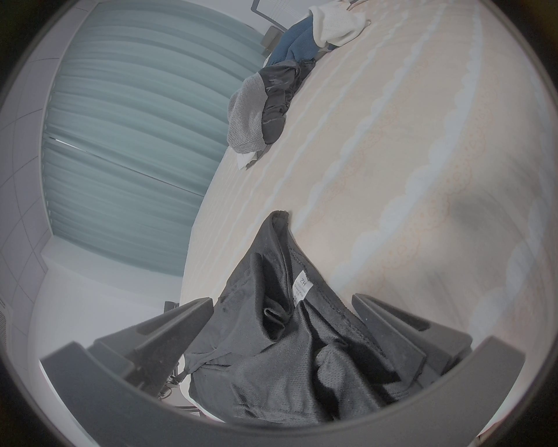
The picture puts the spot at pixel 146,289 at a depth of 172cm.
The spot at pixel 233,140 lies at a distance from the spot at pixel 404,292 of about 35cm.
The depth of the spot at pixel 160,228 is 159cm.
The spot at pixel 233,140 is at a depth of 28cm.
Looking through the camera, the spot at pixel 357,260 is about 10cm away.
Taking depth into account, the spot at pixel 309,143 and the spot at pixel 146,289 are 279cm apart.
From the viewpoint of this photo, the spot at pixel 309,143 is 18cm away.
The estimated depth of the spot at pixel 404,292 from the camera is 6cm.
